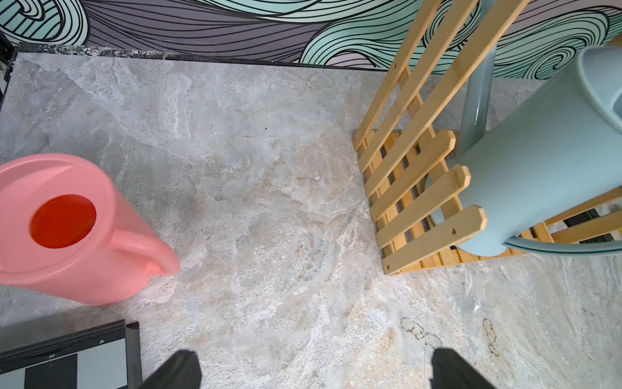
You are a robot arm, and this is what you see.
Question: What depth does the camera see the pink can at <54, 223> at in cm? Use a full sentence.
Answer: Judging by eye, the pink can at <54, 223> is 20.6 centimeters from the camera.

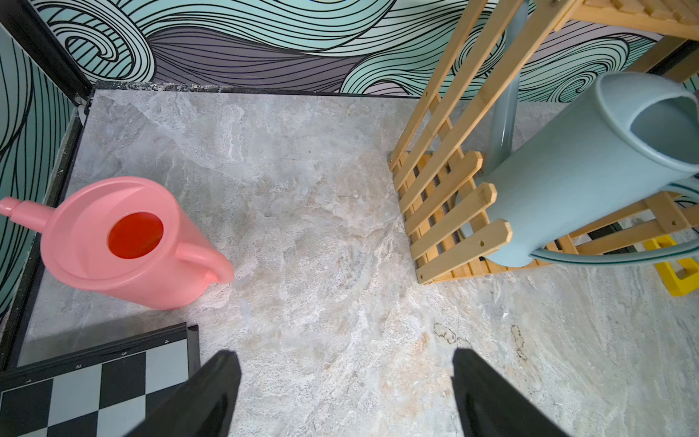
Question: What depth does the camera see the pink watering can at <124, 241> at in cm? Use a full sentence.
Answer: Judging by eye, the pink watering can at <124, 241> is 21.3 centimeters from the camera.

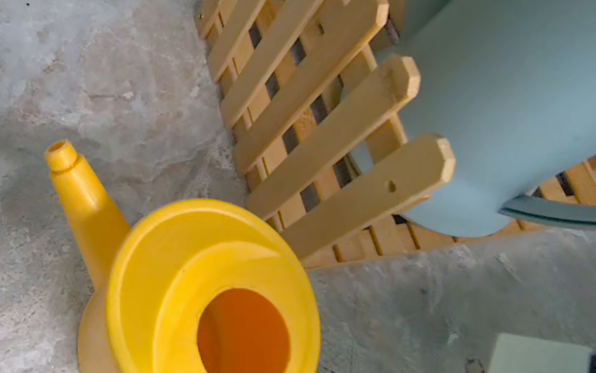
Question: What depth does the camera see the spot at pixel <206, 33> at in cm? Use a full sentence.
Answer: Judging by eye, the spot at pixel <206, 33> is 41.1 centimeters from the camera.

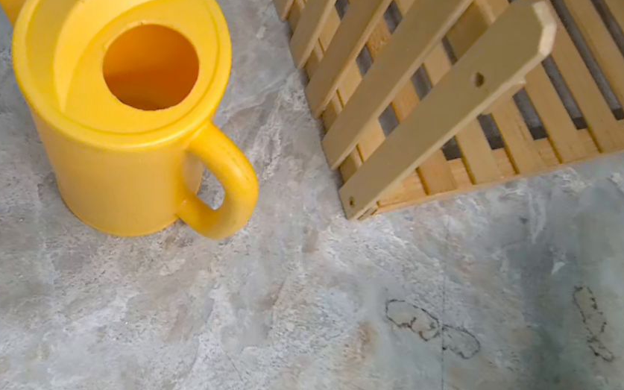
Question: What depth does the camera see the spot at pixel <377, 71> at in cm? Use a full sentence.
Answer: Judging by eye, the spot at pixel <377, 71> is 27.8 centimeters from the camera.

